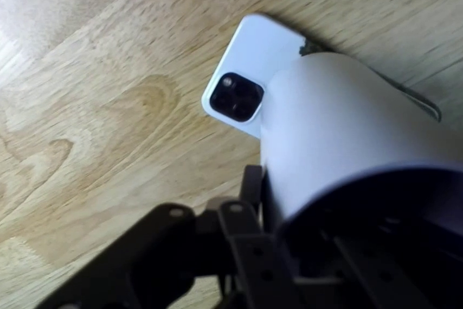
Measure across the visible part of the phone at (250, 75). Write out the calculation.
Actual span ≈ 7.3 cm
Endpoints: (227, 123), (278, 22)
Apparent span = sqrt((278 - 227)^2 + (123 - 22)^2) = 113 px
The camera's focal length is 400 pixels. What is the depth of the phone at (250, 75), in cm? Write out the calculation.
Distance from the camera = focal length * actual span / apparent span = 400 * 7.3 / 113 = 25.8 cm
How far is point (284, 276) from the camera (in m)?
0.089
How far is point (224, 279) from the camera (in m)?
0.123
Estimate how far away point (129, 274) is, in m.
0.096
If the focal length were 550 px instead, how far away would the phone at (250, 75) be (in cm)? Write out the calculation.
Distance from the camera = focal length * actual span / apparent span = 550 * 7.3 / 113 = 35.5 cm
